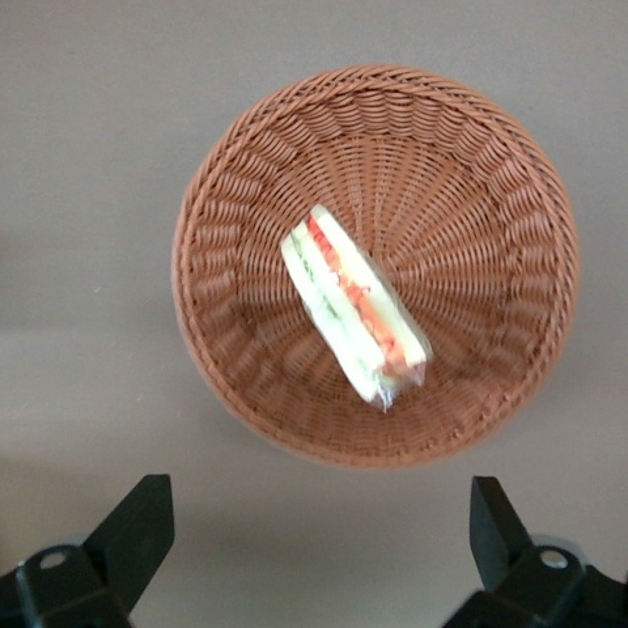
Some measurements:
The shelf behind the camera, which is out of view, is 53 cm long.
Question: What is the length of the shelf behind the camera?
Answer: 53 cm

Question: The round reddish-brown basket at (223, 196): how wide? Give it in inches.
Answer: 11.4 inches

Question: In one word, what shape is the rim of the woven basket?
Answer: Round

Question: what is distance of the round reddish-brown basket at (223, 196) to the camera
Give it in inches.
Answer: 14.5 inches

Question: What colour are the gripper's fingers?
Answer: The gripper's fingers are black.

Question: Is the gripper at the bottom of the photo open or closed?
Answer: It is open

